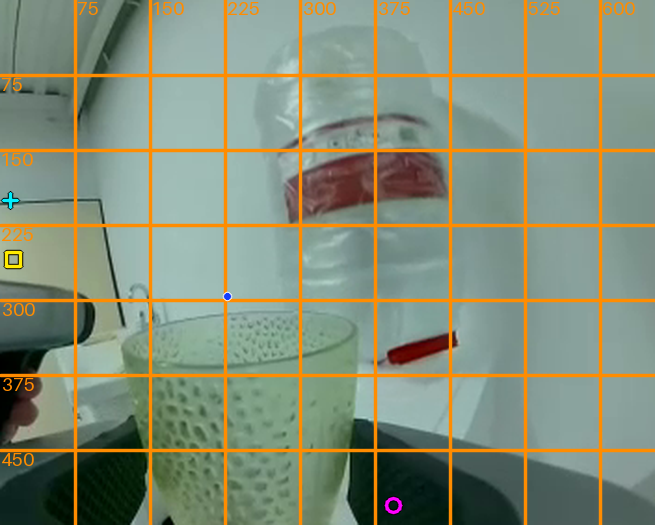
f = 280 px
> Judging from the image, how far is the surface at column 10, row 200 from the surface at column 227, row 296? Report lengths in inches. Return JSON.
{"value_in": 81.0}
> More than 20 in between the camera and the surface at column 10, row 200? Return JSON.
{"value": true}
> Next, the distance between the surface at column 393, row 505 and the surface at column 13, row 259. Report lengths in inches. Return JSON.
{"value_in": 82.4}
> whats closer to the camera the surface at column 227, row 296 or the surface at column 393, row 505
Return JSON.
{"value": "surface at column 393, row 505"}
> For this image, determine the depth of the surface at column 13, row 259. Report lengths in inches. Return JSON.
{"value_in": 39.8}
